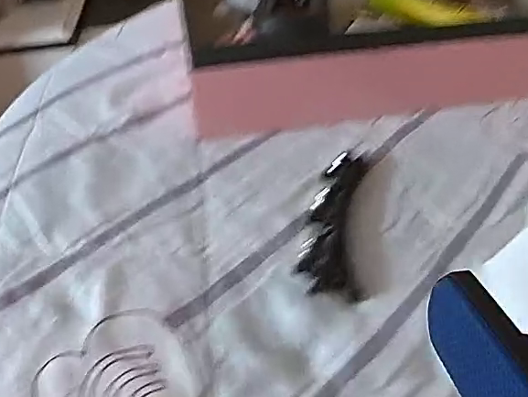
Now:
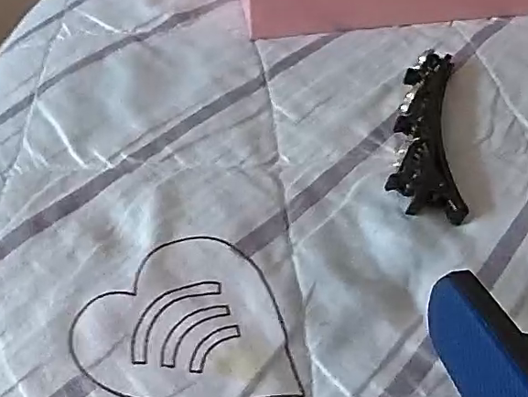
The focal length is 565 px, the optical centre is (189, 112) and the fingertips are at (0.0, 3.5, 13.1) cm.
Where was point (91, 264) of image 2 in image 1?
[52, 330]
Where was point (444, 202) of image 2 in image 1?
[343, 284]
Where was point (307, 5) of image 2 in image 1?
[246, 108]
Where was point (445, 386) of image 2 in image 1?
out of view
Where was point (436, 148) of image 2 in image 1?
[339, 238]
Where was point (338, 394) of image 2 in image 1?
out of view
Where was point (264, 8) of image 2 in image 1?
[207, 113]
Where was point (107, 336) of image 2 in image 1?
[62, 387]
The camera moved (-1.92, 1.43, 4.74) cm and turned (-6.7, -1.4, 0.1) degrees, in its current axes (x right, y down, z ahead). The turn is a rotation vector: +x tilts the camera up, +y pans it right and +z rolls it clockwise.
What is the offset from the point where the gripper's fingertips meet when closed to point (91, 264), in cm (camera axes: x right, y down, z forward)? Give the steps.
Match in image 1: (52, 330)
Lens distortion: too large to triangulate
Depth by eye: about 18.3 cm
Right of the camera: about -3.3 cm
Down from the camera: about 5.1 cm
From the fingertips = (right, down, depth) - fingertips = (-3.3, 5.1, 18.3) - (0.0, 3.5, 13.1) = (-3.3, 1.6, 5.2) cm
If I closed now, would that point be between the fingertips? no
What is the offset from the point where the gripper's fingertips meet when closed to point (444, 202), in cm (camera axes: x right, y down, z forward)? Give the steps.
Match in image 1: (343, 284)
Lens distortion: too large to triangulate
Depth by eye: about 18.3 cm
Right of the camera: about 9.0 cm
Down from the camera: about 3.2 cm
From the fingertips = (right, down, depth) - fingertips = (9.0, 3.2, 18.3) - (0.0, 3.5, 13.1) = (9.0, -0.3, 5.2) cm
If I closed now, would that point be between the fingertips? no
